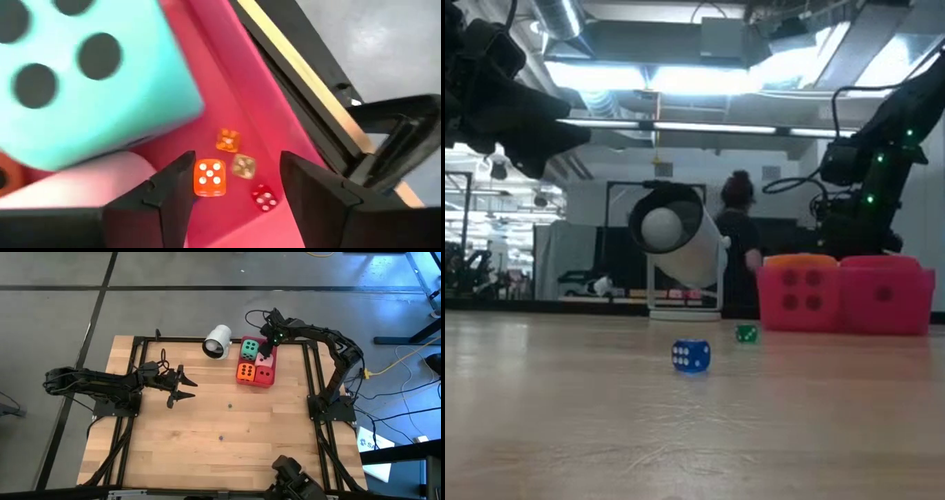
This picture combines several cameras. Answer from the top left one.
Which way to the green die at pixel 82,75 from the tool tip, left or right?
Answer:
left
